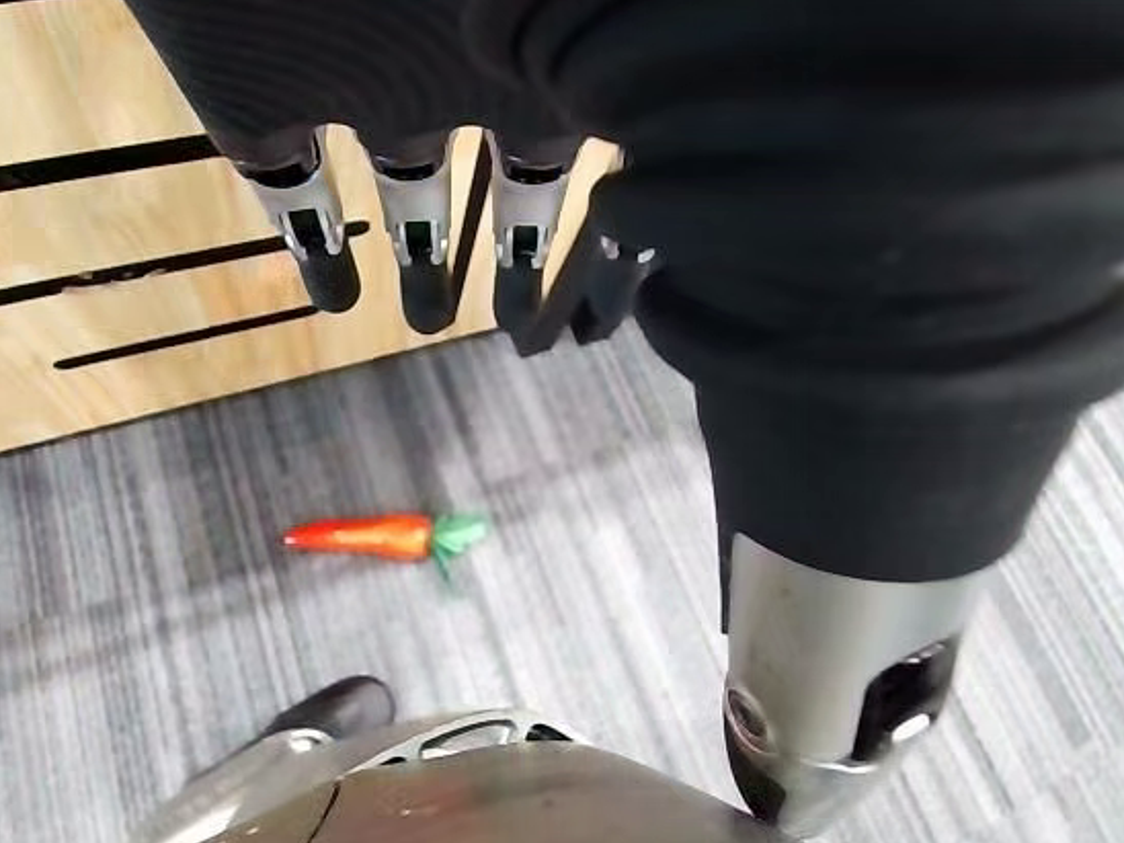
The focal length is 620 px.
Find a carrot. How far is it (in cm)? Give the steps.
Pixel: (364, 540)
Endpoints: (284, 532), (478, 540)
Size in the image = √((478 - 284)² + (540 - 532)²) = 194 px
Physical size ≈ 19.2 cm
Depth = focal length · physical size / size in the image = 620 · 19.2 / 194 = 61.4 cm
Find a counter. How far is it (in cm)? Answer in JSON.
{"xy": [3, 230], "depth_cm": 33.8}
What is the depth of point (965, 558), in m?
0.068
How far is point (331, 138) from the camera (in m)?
0.358
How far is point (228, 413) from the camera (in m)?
0.642
